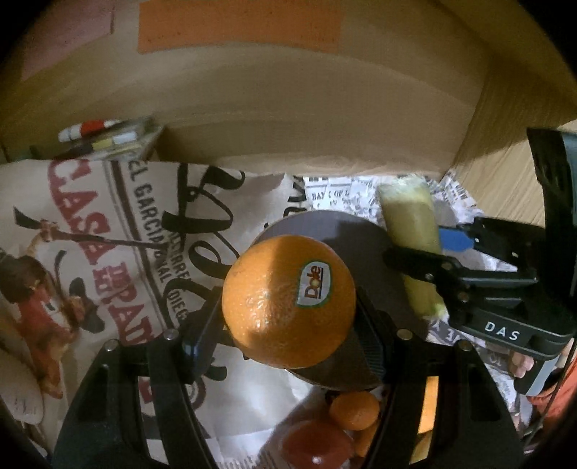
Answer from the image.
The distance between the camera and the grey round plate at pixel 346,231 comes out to 25 centimetres.
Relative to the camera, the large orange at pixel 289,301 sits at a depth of 8 centimetres.
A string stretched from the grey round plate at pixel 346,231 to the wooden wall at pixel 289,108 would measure 16 centimetres.
